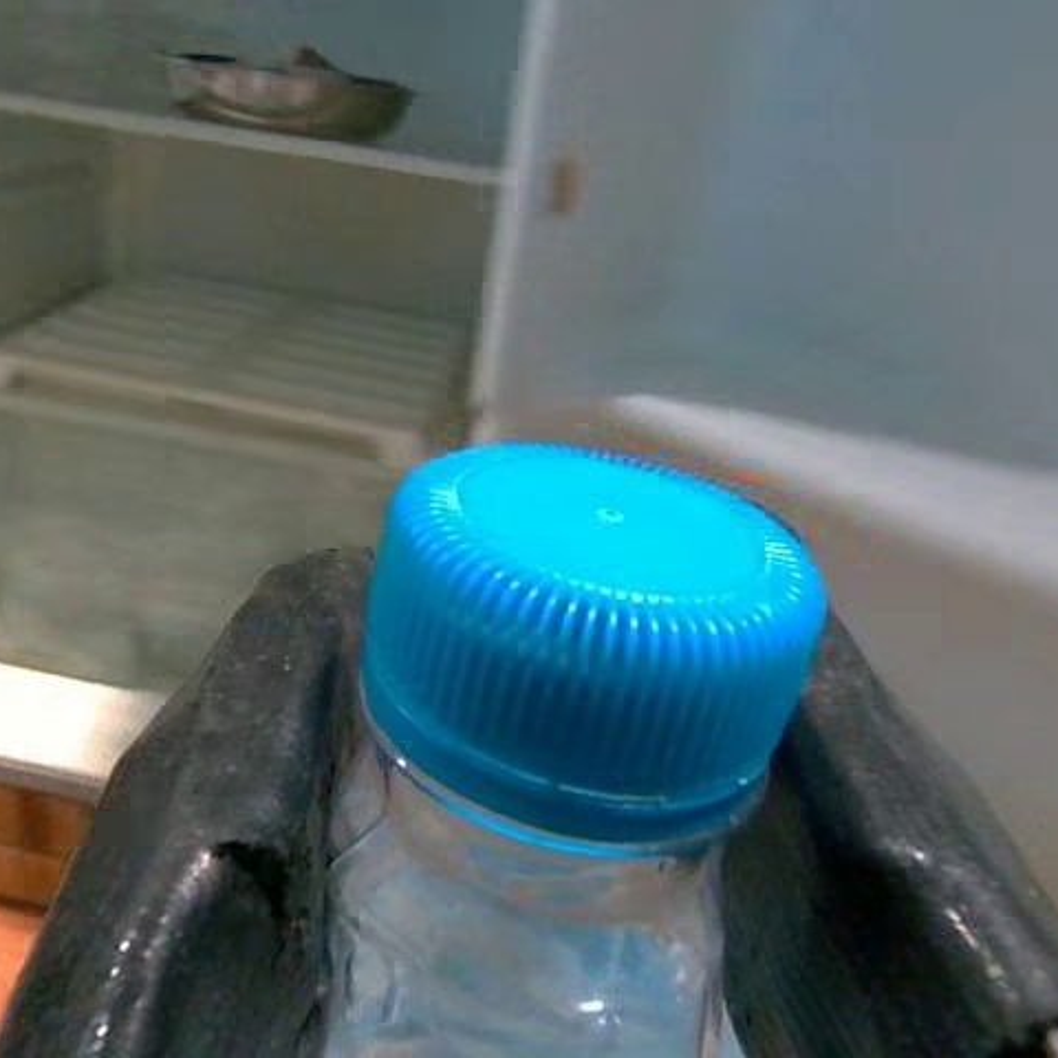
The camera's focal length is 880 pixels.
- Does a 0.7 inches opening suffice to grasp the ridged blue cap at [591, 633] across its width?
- no
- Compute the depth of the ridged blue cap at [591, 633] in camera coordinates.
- 5.6 centimeters
